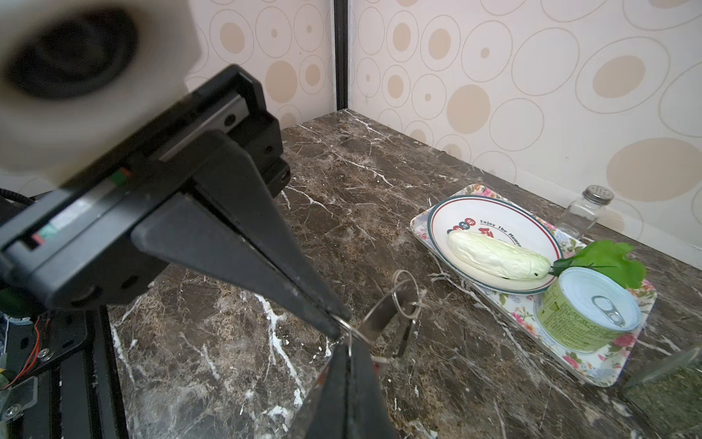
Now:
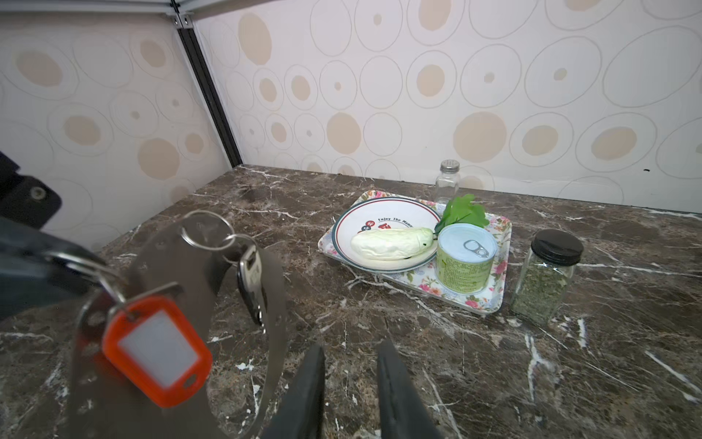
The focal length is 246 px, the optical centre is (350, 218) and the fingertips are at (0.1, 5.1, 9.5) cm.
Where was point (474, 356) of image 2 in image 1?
[558, 418]
